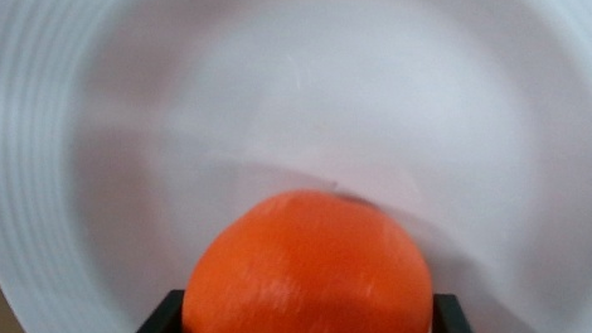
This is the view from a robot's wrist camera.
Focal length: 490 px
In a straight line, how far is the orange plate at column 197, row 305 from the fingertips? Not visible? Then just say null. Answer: null
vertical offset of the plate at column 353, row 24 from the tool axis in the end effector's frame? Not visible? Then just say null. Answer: Up 0.098 m.
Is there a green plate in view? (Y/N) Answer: N.
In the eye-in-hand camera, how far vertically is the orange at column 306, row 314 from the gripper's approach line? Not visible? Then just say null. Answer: Up 0.024 m.
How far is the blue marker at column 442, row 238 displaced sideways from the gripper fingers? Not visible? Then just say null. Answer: null
